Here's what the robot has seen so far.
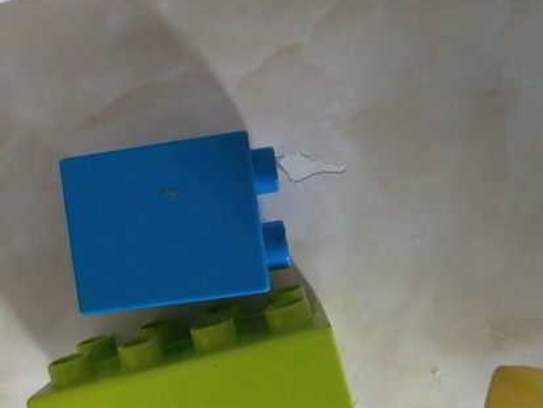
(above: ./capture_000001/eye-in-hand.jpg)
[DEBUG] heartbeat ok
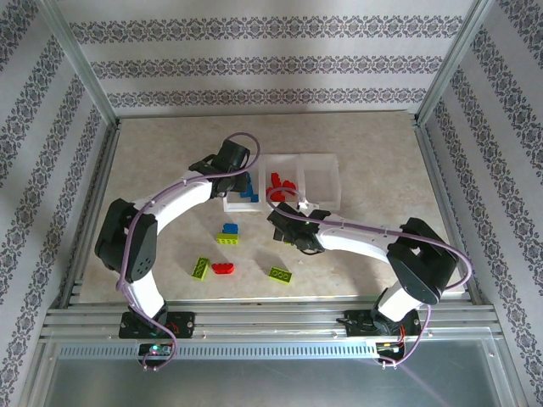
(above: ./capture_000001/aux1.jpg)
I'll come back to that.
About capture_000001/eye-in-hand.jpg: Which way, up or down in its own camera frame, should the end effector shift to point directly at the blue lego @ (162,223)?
Up.
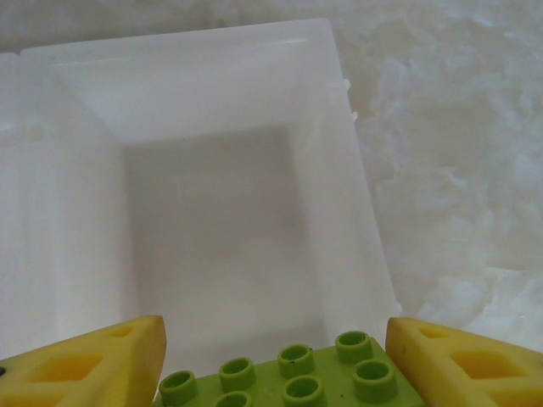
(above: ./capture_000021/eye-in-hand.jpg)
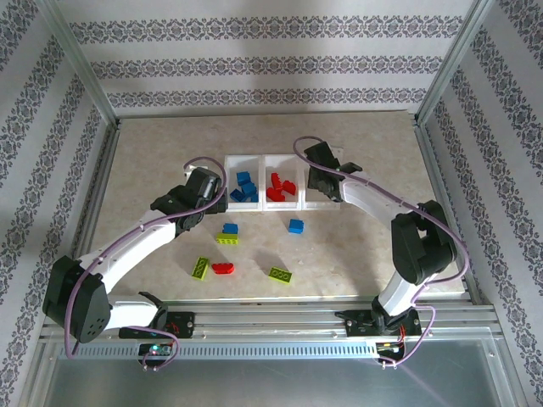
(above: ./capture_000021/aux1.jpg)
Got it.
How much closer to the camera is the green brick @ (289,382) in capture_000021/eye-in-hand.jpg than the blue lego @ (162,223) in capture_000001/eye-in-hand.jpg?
2.7 cm.
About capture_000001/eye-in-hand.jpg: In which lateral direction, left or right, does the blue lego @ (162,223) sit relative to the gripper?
Left.
